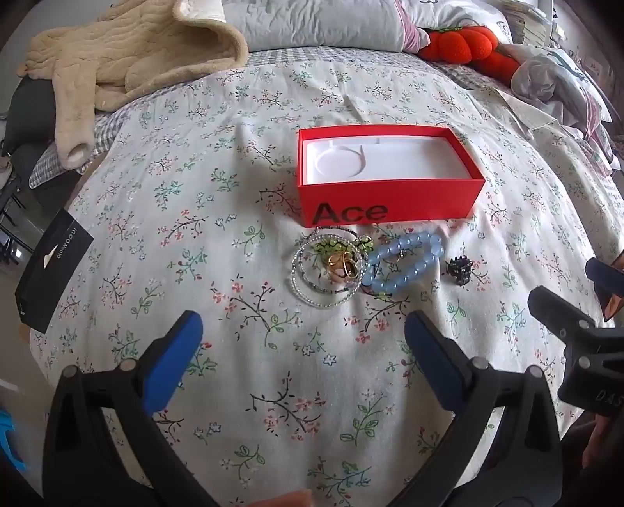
1. Need depth of the floral quilt at pixel 273,390 from the camera.
About 15.3 centimeters.
2. Estimate the distance from the camera to the spot at 325,431.
About 13.3 centimeters.
3. Guess how far the spot at 404,170 is from the lens.
About 21.4 centimeters.
4. Work out how far the spot at 260,126 is from the camera's viewpoint.
About 34.0 centimeters.
